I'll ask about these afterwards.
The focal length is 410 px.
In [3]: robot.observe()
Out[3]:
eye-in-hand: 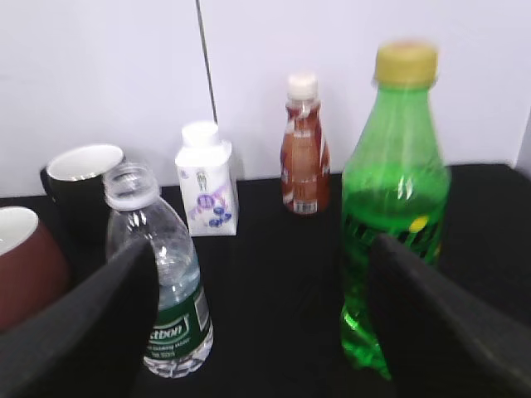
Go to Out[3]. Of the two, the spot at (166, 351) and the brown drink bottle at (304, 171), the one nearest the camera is the spot at (166, 351).
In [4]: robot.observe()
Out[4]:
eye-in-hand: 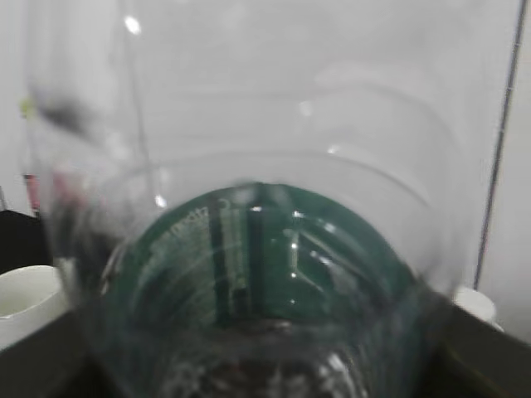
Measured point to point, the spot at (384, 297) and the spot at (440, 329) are 0.7 inches apart.
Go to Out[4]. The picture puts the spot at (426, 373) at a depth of 2.7 inches.
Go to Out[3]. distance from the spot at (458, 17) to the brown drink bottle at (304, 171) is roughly 9.3 inches
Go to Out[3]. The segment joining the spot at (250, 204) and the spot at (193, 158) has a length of 3.6 inches.
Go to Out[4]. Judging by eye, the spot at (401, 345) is 3.2 inches from the camera.
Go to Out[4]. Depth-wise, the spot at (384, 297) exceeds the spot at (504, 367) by 1.3 inches.
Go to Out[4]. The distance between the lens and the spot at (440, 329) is 2.9 inches.
